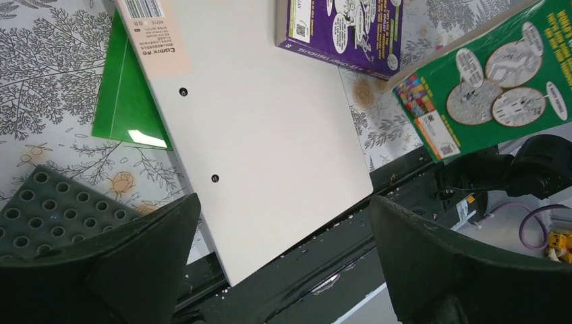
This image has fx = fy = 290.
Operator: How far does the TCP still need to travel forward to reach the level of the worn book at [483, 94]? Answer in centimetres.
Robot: 17.9 centimetres.
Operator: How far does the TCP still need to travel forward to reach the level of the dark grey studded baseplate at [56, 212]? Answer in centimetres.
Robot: 3.8 centimetres.
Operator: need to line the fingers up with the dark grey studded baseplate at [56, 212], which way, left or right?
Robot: Left.
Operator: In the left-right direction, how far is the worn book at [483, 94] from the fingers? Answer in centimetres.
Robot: 21.6 centimetres to the right.
